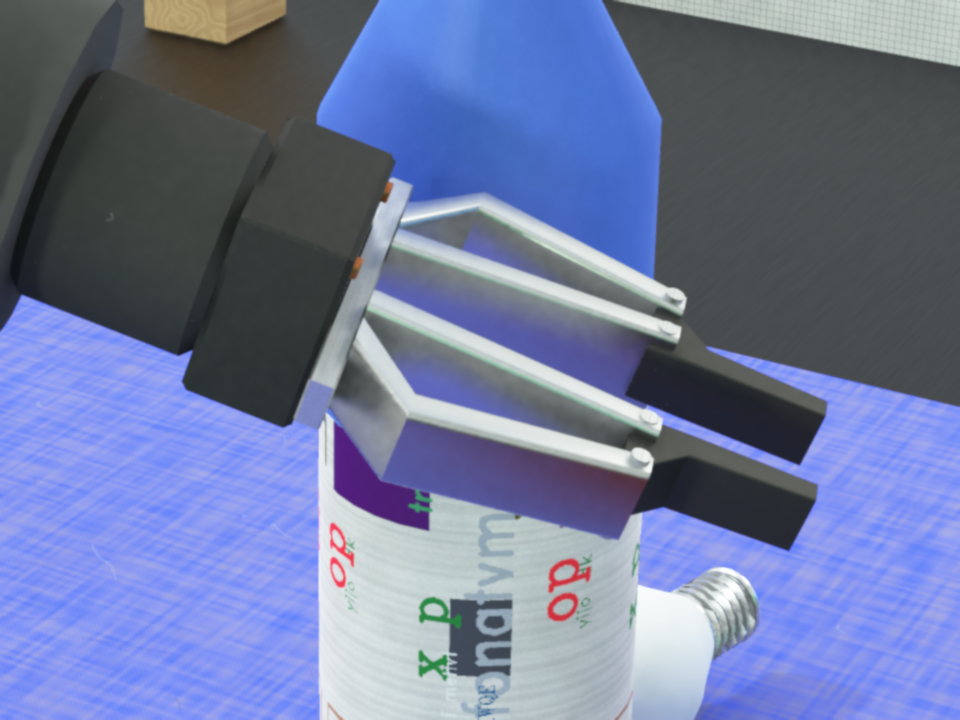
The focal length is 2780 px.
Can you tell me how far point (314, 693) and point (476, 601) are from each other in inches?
7.33

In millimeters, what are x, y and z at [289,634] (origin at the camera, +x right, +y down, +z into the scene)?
(-63, 91, 927)

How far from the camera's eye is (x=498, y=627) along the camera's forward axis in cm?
72.5

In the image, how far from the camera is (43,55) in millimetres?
584

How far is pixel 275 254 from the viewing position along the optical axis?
0.591 metres

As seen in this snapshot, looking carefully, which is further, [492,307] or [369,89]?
[369,89]

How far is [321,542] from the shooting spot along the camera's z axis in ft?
2.471

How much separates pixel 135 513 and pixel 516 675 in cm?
30.1

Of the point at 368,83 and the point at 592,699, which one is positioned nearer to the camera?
the point at 368,83

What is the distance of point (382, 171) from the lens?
621 mm

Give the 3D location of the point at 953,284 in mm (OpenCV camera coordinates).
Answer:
(483, -77, 2843)

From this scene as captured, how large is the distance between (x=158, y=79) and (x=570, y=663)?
2.681 m

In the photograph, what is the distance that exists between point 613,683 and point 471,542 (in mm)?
70

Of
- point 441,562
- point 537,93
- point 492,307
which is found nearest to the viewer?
point 492,307

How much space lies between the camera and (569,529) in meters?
0.720

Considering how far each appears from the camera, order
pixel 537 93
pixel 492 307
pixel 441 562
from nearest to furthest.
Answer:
pixel 492 307 → pixel 537 93 → pixel 441 562

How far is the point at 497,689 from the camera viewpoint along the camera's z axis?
73.3 centimetres

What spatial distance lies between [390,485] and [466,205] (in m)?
0.097

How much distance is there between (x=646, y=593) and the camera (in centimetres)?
84.9

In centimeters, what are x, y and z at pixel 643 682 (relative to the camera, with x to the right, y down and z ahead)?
(4.9, 9.6, 83.1)

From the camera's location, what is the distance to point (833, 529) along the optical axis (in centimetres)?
100.1

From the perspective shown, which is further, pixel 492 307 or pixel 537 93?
pixel 537 93

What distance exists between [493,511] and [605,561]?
1.58 inches
